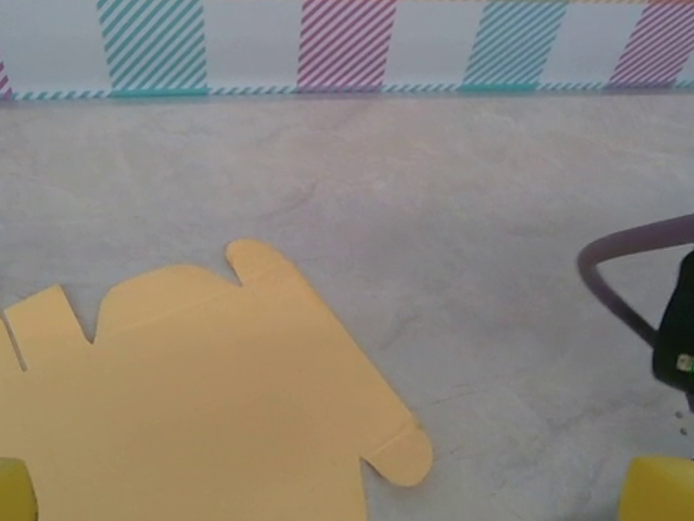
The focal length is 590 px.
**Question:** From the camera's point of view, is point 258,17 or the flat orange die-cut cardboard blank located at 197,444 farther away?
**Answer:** Point 258,17.

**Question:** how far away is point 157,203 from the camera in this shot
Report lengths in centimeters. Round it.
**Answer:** Around 43 cm.

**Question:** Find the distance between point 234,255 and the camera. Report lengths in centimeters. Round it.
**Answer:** Around 41 cm.

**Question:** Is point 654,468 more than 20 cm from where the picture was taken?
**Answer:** No.

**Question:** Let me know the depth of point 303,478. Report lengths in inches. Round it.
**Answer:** Around 12 in.

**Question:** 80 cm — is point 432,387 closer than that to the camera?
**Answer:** Yes.

